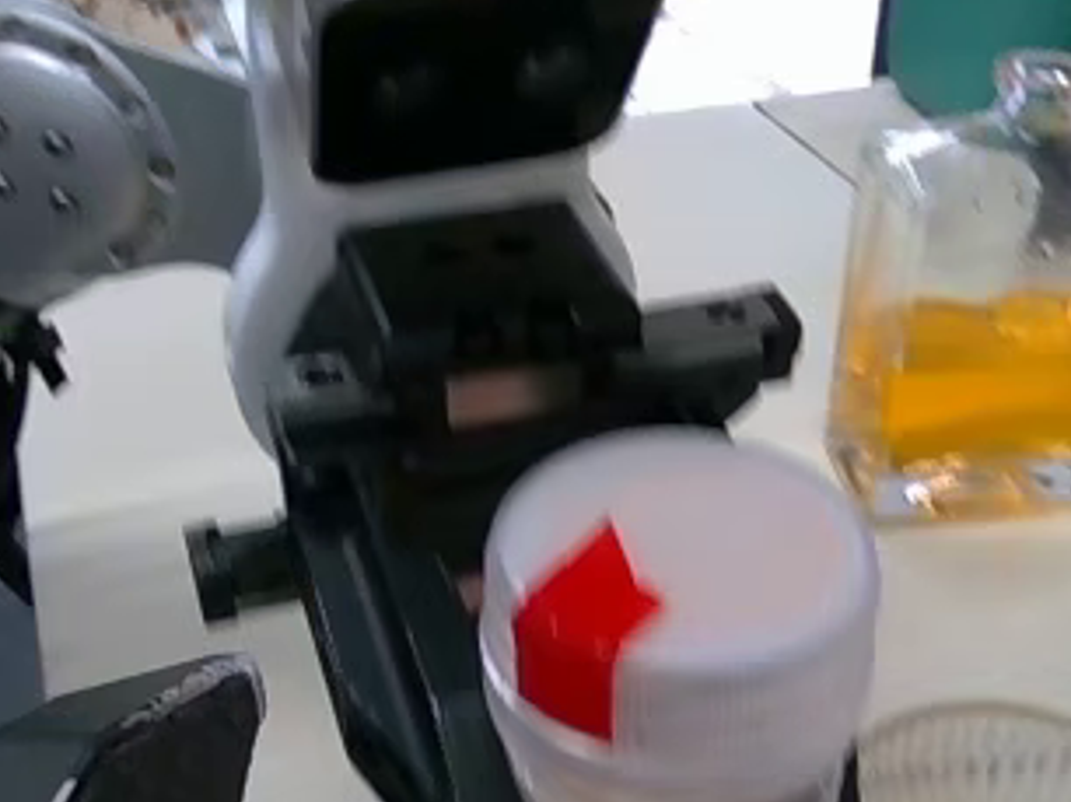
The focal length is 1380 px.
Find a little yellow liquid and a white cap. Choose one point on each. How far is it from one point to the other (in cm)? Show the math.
Little yellow liquid: pixel (957, 393), depth: about 43.3 cm
White cap: pixel (677, 625), depth: about 11.2 cm
Difference across the image: about 12.7 cm
Depth difference = 43.3 - 11.2 = 32.1 cm
Straight-line distance = sqrt(difference across the image^2 + depth difference^2) = sqrt(12.7^2 + 32.1^2) = 34.5 cm
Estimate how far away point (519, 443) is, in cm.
18.9
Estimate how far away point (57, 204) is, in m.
0.272
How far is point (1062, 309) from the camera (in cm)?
41.7
